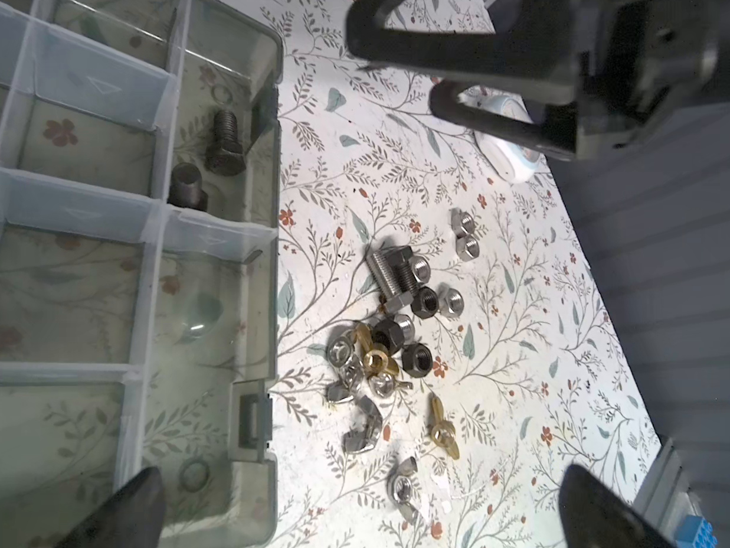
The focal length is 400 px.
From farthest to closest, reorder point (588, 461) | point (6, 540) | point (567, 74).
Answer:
point (588, 461) → point (6, 540) → point (567, 74)

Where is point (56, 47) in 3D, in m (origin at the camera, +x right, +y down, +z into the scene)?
(-0.151, -0.104, 0.191)

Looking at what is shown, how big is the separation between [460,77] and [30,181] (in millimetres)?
176

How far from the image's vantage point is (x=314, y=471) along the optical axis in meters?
0.266

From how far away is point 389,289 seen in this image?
13.07 inches

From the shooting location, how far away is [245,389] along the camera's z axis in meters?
0.225

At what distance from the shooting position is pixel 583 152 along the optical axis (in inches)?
6.43

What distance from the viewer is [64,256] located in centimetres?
21.1

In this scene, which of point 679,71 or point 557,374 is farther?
point 557,374

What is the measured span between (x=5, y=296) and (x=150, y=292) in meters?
0.079

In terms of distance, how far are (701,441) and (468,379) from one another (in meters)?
0.453

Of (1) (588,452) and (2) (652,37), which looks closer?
(2) (652,37)

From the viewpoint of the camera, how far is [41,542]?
18.0 centimetres

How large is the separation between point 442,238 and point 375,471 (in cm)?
21.8

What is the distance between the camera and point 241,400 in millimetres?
227

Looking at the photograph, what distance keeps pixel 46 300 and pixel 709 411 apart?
0.756 meters

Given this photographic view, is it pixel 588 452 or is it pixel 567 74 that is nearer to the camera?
pixel 567 74

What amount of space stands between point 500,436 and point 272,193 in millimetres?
299

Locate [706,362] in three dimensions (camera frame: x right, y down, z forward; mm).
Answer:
(469, 113, 553)

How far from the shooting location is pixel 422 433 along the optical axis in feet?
1.076

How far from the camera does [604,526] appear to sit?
0.079 metres

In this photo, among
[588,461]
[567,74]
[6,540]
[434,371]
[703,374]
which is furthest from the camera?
[703,374]

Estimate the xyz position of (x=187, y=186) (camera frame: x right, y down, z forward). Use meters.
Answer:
(-0.098, -0.045, 0.219)
